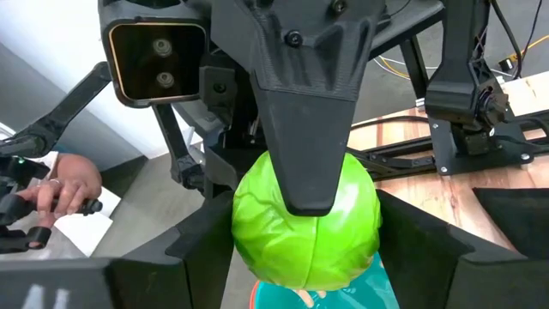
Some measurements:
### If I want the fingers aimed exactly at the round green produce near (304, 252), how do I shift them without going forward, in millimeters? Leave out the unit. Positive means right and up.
-3, +0

